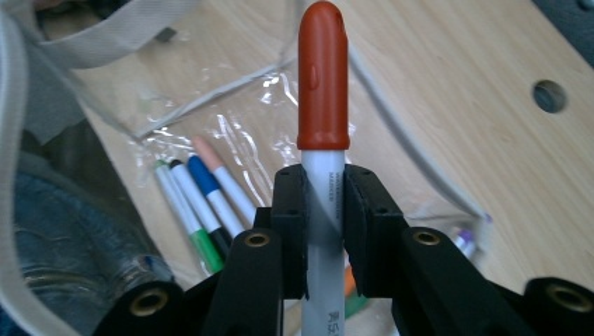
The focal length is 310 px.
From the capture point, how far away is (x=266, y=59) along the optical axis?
1.255ft

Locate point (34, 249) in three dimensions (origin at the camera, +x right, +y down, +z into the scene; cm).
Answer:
(-22.3, 7.0, 25.7)

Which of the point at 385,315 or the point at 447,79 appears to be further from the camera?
the point at 447,79

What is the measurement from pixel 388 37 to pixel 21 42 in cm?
38.2

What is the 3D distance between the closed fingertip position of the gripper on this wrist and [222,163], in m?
0.241

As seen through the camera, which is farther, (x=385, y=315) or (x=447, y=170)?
(x=447, y=170)

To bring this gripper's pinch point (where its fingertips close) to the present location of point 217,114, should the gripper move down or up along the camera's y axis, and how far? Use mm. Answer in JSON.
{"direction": "up", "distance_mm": 70}

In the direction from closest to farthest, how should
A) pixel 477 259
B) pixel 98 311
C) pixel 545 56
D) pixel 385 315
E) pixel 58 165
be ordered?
pixel 98 311 < pixel 385 315 < pixel 477 259 < pixel 58 165 < pixel 545 56

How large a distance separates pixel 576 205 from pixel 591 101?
15.1 cm

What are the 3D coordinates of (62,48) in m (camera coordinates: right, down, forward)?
(-0.137, -0.070, 0.176)

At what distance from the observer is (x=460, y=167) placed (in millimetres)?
368

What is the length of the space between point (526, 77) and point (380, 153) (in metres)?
0.239

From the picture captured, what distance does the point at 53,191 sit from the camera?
1.205 feet

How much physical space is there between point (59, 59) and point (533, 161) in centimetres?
48.4

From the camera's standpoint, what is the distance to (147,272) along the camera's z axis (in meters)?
0.337

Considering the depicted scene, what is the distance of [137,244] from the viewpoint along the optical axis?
13.88 inches

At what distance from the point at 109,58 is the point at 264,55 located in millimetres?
214

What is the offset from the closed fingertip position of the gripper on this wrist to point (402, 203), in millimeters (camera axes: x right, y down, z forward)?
(114, 35, 239)

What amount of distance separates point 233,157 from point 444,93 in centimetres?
28.0

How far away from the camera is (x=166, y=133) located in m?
0.346

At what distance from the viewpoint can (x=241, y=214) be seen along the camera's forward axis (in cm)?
32.3

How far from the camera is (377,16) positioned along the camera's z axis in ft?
1.350

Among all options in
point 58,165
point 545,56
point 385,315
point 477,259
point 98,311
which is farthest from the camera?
point 545,56

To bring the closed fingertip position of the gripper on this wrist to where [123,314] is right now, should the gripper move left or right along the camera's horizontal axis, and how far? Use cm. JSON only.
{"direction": "left", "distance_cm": 3.9}

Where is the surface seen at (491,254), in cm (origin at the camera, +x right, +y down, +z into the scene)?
(22.2, 9.9, 34.5)

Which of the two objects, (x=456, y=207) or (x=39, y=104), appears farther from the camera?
(x=39, y=104)

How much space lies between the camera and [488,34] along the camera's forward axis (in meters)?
0.420
